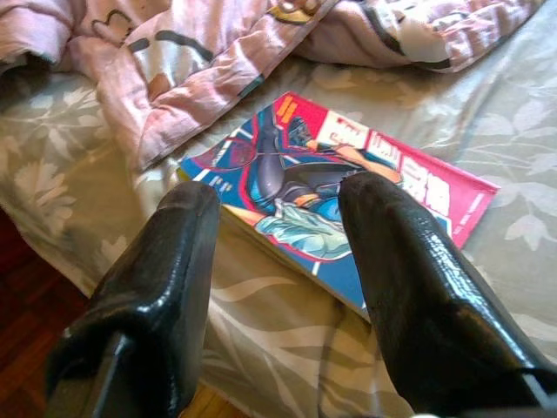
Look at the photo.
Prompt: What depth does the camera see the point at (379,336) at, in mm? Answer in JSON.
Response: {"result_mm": 81}

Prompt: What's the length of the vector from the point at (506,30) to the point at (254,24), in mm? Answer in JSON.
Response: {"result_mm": 287}

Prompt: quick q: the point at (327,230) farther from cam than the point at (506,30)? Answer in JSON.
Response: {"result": false}

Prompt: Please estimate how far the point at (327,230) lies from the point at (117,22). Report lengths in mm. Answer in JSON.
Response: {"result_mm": 351}

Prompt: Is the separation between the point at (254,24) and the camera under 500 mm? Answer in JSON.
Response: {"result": true}

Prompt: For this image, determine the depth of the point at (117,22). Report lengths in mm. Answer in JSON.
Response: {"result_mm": 401}

